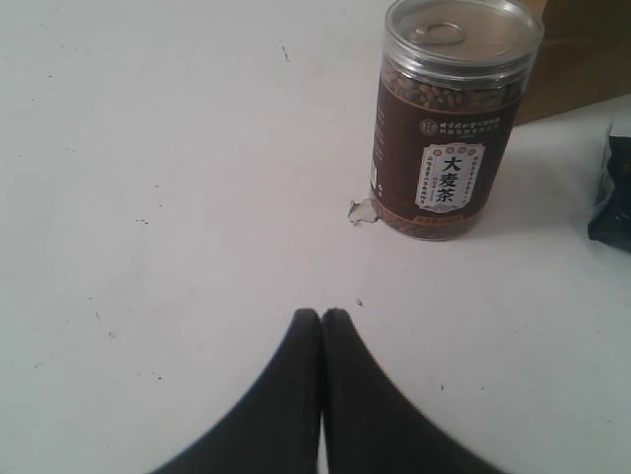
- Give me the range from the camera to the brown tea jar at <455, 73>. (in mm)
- 216 mm
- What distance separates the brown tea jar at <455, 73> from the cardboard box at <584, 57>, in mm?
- 194 mm
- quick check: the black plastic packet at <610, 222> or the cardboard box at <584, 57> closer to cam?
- the black plastic packet
